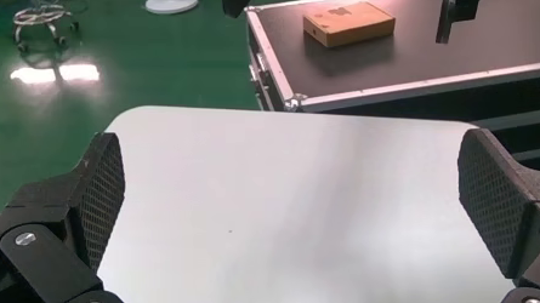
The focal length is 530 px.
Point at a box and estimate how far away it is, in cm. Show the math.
Position in the image: (352, 23)
Opposite edges: (307, 33), (388, 15)
Apparent size = √((388 − 307)² + (33 − 15)²) = 83 px
Real size ≈ 26.7 cm
Distance from the camera = focal length × real size ÷ apparent size = 530 × 26.7 ÷ 83 = 170.5 cm
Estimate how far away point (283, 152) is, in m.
0.73
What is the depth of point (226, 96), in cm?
246.4
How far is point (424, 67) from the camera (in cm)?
146.8
